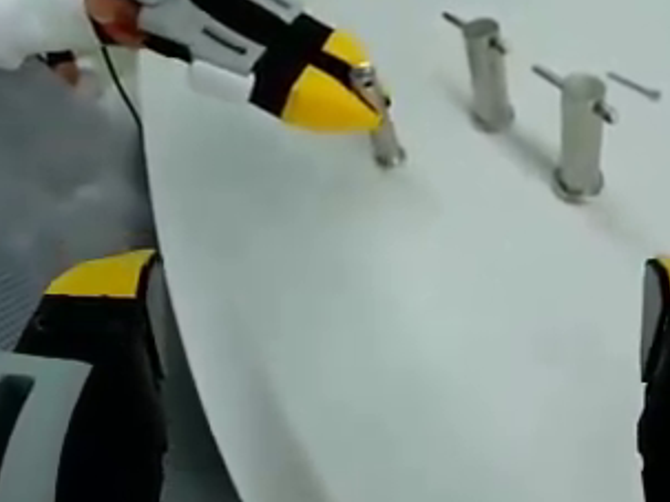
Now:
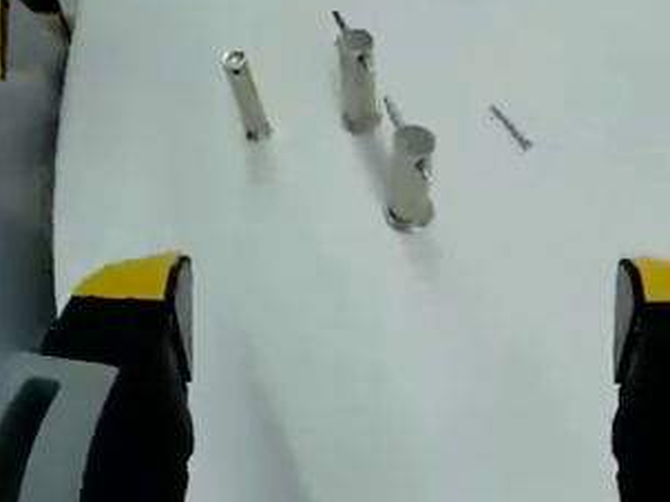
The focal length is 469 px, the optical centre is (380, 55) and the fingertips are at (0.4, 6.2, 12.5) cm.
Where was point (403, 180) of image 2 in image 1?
[575, 137]
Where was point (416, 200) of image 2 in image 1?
[589, 165]
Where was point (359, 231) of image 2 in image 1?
[533, 211]
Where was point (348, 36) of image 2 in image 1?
[470, 28]
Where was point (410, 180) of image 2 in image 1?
[585, 131]
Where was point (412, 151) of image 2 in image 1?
[584, 96]
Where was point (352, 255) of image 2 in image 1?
[534, 234]
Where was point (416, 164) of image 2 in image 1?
[594, 108]
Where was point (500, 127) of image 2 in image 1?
[624, 88]
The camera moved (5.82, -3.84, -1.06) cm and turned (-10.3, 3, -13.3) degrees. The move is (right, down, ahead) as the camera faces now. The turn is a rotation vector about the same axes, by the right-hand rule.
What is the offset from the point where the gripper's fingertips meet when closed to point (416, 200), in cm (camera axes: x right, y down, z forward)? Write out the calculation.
In image 1: (589, 165)
Lens distortion: too large to triangulate
Depth ≈ 21.5 cm
Right of the camera ≈ 1.7 cm
Down from the camera ≈ 6.9 cm
Offset = (right, down, depth) - fingertips = (1.7, 6.9, 21.5) - (0.4, 6.2, 12.5) = (1.3, 0.7, 9.0) cm
Between the fingers? no
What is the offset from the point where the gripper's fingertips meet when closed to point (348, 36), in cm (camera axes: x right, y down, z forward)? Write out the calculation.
In image 1: (470, 28)
Lens distortion: small
Without the rotation = (470, 28) rotated by (10.3, -3, 13.3) degrees = (460, -38)
Disparity in x = 460 - 348 = 112 px
Pixels from centre = 460 - 380 = 80 px
Depth = (focal length × move right - pixels from centre × move ahead) / disparity = (469 × 5.82 - 80 × (-1.06)) / 112 = (2729.58 - (-84.8)) / 112 = 2814.38 / 112 = 25.1 cm
Right of the camera = (x - centre x) × depth / focal length = (348 - 380) × 25.1 / 469 = -1.7 cm
Down from the camera = (y - centre y) × depth / focal length = (36 - 55) × 25.1 / 469 = -1.0 cm
Offset = (right, down, depth) - fingertips = (-1.7, -1.0, 25.1) - (0.4, 6.2, 12.5) = (-2.1, -7.2, 12.6) cm
Between the fingers? no
